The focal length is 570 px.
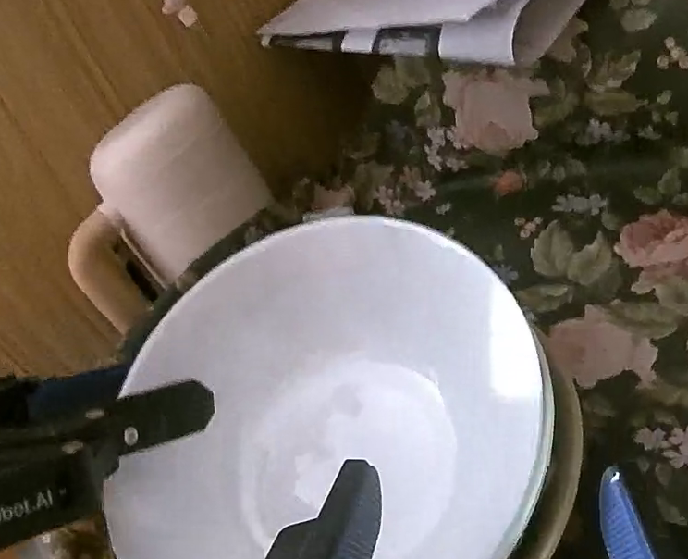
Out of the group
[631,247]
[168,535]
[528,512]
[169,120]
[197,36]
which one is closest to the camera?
[528,512]

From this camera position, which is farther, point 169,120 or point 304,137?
point 304,137

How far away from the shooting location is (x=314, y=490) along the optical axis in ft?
0.608

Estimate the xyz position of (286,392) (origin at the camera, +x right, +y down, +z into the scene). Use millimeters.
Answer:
(-22, 41, 208)

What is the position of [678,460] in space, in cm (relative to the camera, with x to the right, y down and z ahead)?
(11.0, 6.0, 16.0)

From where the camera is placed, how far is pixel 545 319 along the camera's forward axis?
24.0cm

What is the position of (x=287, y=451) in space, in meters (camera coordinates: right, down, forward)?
(-0.022, 0.060, 0.198)

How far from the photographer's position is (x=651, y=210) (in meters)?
0.254

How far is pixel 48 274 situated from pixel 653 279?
337mm

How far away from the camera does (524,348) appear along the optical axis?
14.4 cm

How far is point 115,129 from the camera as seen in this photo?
12.29 inches

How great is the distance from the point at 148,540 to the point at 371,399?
0.090 metres

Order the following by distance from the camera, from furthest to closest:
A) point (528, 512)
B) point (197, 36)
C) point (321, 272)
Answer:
1. point (197, 36)
2. point (321, 272)
3. point (528, 512)

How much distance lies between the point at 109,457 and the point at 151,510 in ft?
0.085

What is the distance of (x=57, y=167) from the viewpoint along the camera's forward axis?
1.029 ft

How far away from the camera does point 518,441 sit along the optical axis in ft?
0.447

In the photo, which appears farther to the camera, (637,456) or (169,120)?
(169,120)

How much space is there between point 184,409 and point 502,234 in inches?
7.26

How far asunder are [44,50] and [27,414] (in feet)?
0.699

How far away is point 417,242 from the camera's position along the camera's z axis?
0.182 meters

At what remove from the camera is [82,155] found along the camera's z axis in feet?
1.051

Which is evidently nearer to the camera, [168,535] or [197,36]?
[168,535]

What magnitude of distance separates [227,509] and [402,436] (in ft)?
0.219
